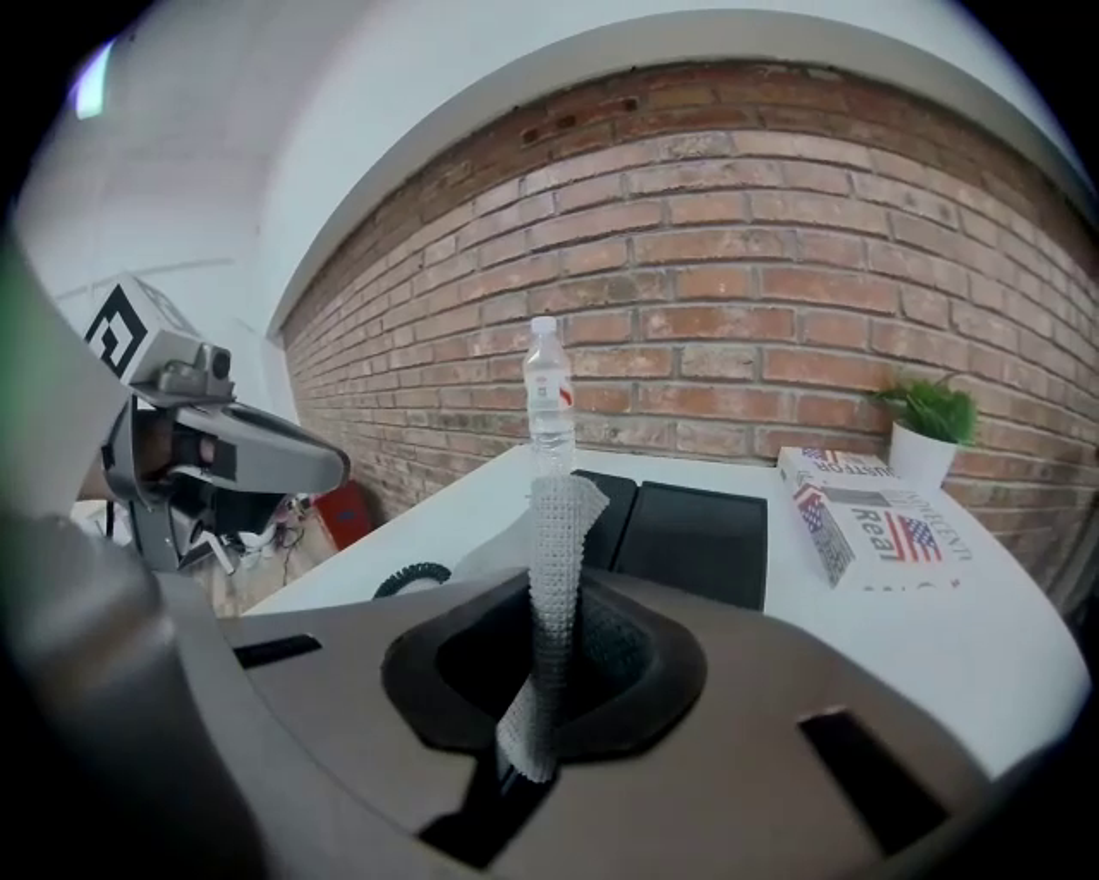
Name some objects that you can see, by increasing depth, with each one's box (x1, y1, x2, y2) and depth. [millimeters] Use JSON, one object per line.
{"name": "black coiled cable", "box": [374, 562, 452, 598], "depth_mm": 201}
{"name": "clear plastic bottle", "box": [524, 316, 575, 476], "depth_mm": 325}
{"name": "red box", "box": [314, 481, 374, 550], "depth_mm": 926}

